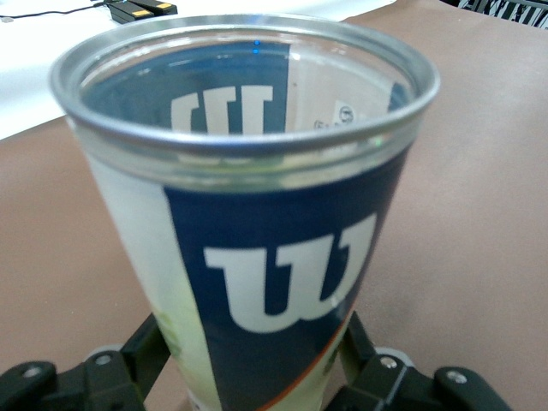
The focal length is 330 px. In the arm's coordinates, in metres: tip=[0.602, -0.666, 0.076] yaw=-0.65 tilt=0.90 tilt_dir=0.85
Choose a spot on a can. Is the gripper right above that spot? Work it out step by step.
Can: pixel (258, 214)
Where the gripper would land: (253, 387)
Error right in the picture ≈ -0.001 m
Error up in the picture ≈ -0.023 m, ignoring height (the point only appears above the landing spot because of the viewpoint)
Picture right, in the arm's axes = (cos(yaw), sin(yaw)) = (cos(-0.65), sin(-0.65)) = (0.796, -0.605)
Picture up, in the arm's axes = (-sin(yaw), cos(yaw)) = (0.605, 0.796)
Move = error right · picture right + error up · picture up = -0.001 · (0.796, -0.605) + (-0.023) · (0.605, 0.796) = (-0.015, -0.018) m
Target = tip + move = (0.602, -0.666) + (-0.015, -0.018) = (0.587, -0.684) m
Distance to move = √((-0.015)² + (-0.018)²) = 0.023 m
Lined up (within 0.02 m)? 0.023 ≥ 0.02, so no
